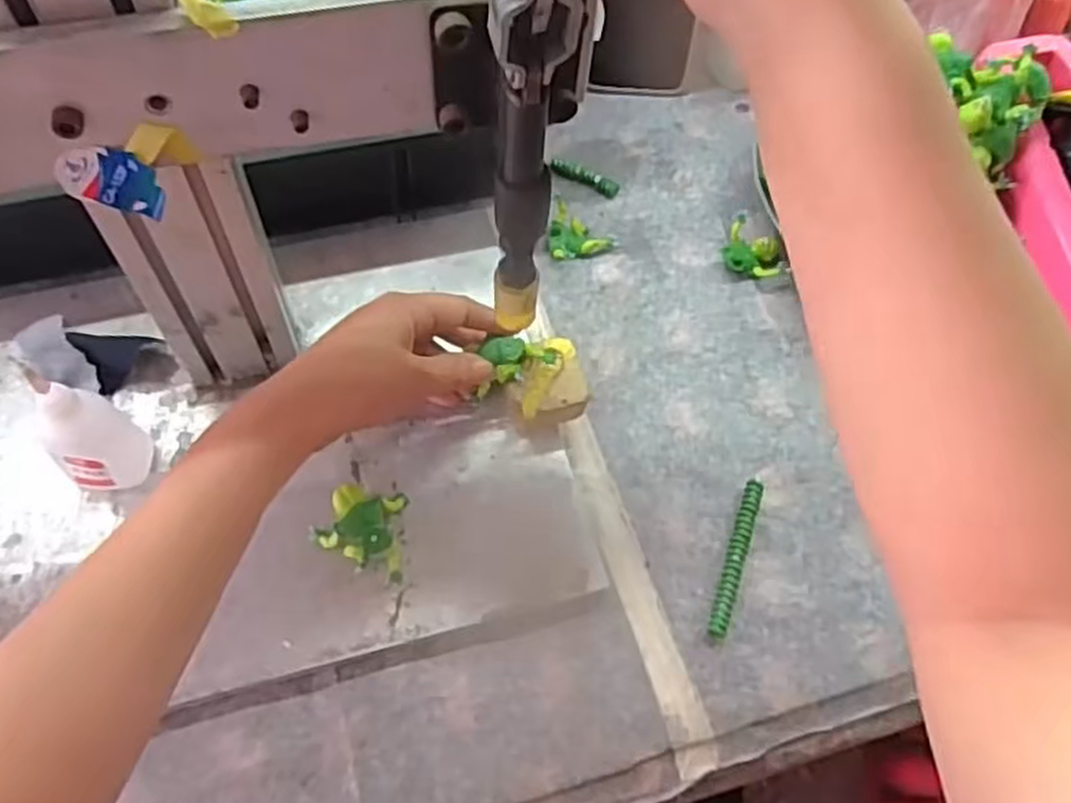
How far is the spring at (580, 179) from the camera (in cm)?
56.2
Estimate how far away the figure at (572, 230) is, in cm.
53.0
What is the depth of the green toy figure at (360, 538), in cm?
41.2
